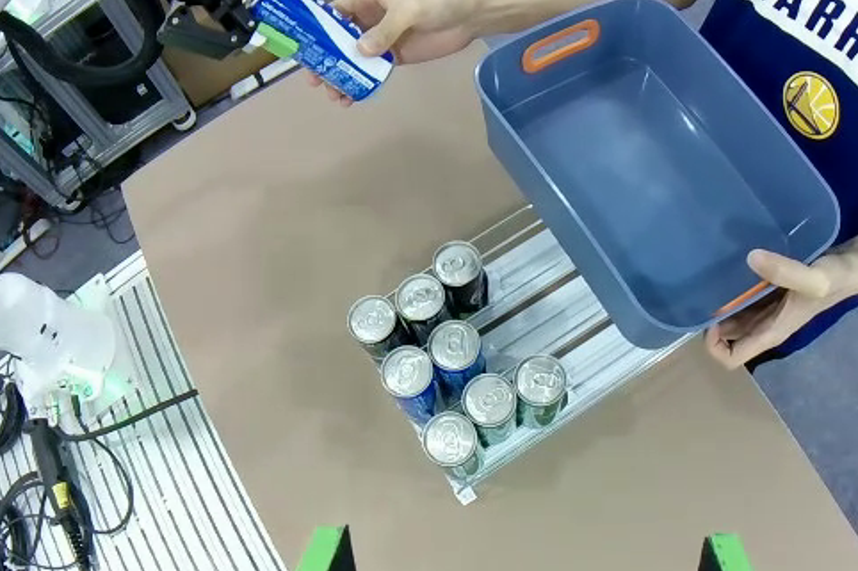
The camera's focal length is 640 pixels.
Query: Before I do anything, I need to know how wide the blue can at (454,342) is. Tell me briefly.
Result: To fit around the blue can at (454,342), the fingers should spread 1.8 inches.
